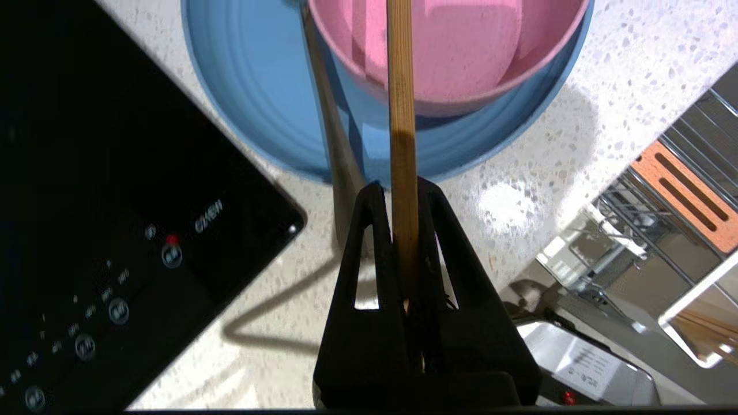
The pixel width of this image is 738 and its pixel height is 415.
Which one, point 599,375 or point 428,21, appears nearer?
point 428,21

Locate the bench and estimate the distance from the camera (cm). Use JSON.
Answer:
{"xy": [605, 87], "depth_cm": 19.6}

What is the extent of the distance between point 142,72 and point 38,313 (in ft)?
0.52

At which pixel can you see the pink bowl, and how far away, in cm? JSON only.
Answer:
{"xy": [460, 52], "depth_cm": 19.6}

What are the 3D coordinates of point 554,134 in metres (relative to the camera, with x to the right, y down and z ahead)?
(0.099, -0.042, 0.198)

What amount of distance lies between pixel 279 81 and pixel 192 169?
7.2 cm

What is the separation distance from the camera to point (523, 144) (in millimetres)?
200

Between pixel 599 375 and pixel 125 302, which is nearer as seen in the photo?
pixel 125 302

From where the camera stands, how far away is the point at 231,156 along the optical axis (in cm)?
21.8

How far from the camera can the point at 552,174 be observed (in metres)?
0.20

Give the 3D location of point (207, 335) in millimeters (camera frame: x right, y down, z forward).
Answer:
(-95, 73, 221)

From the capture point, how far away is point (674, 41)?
0.637 feet

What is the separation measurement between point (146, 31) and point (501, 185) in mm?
231

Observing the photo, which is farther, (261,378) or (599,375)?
(599,375)

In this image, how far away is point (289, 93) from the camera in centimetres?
21.5

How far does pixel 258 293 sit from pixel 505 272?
0.14 meters

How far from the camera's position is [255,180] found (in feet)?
0.71

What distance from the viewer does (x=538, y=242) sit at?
0.648 feet

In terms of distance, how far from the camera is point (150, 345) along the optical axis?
22.0 cm
